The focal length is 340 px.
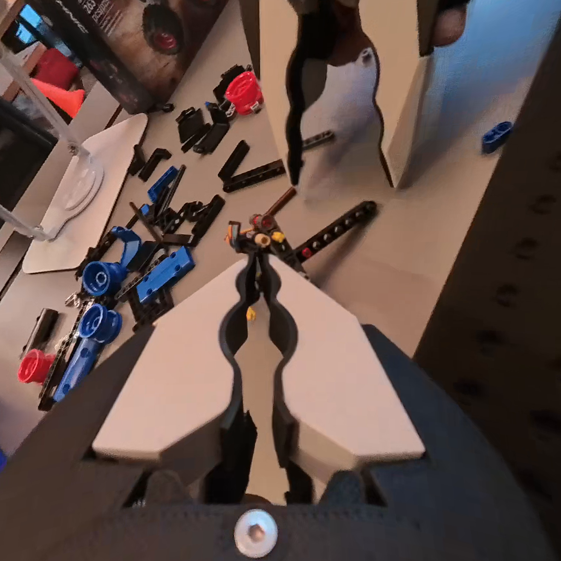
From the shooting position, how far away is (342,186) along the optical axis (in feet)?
0.780

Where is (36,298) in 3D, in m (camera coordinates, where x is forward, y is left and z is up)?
(0.388, 0.290, -0.021)

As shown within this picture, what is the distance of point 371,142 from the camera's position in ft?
0.794

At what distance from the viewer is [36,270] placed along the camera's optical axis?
411 millimetres

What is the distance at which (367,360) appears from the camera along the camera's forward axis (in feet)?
0.277

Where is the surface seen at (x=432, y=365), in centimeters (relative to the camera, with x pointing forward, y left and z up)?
(15.0, -6.4, -3.6)

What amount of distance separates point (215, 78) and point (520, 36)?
0.946ft

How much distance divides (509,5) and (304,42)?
0.146 metres

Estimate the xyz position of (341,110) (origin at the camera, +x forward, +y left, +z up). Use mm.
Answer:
(270, -45, 128)

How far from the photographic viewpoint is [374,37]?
170 mm

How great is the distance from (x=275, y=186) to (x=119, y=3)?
0.927 feet

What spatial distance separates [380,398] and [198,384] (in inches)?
1.58

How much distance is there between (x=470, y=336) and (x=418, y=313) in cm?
3.4

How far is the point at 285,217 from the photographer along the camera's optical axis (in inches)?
9.88

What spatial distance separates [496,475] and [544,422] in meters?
0.081

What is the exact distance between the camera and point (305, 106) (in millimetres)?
219

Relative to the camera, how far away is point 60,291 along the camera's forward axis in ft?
1.204

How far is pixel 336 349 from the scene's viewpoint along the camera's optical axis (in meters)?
0.087
